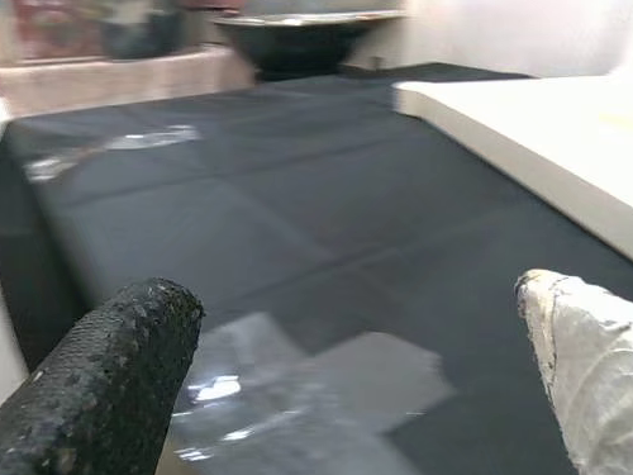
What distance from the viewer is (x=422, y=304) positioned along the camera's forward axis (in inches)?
11.70

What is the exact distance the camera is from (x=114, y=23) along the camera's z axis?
1142 mm

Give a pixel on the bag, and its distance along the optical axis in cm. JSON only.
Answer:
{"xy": [291, 423], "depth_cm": 22.0}

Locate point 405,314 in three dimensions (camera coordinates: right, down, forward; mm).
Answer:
(51, 44, 289)

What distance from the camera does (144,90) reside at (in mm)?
1199

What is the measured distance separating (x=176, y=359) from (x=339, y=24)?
3.396 ft

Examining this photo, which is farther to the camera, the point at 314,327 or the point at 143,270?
the point at 143,270

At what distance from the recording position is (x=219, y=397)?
23.6 cm

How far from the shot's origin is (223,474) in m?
0.200

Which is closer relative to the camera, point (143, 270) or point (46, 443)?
point (46, 443)

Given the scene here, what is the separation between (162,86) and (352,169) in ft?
2.863

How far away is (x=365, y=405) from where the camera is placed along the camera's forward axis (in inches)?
9.00

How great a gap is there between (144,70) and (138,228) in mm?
915

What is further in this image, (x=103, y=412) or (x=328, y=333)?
(x=328, y=333)

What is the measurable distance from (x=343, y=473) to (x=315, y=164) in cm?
35.5

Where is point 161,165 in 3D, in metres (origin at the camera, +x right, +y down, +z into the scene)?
(-0.153, -0.071, 0.512)

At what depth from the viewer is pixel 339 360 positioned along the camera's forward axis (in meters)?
0.256

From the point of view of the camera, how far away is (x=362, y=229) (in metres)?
0.384
